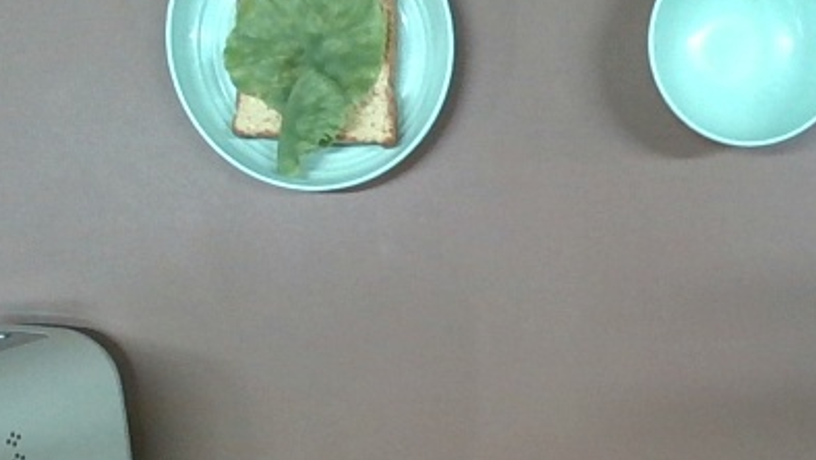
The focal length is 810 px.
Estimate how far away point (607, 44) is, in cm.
57.1
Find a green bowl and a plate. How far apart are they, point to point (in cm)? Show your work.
Green bowl: pixel (754, 19), depth ≈ 55.2 cm
Plate: pixel (201, 9), depth ≈ 55.6 cm
Gap across the image ≈ 38.4 cm
Depth gap = 55.6 − 55.2 = 0.4 cm
Total distance = √(gap across the image² + depth gap²) = √(38.4² + 0.4²) = 38.4 cm
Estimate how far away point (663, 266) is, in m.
0.598
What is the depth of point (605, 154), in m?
0.585
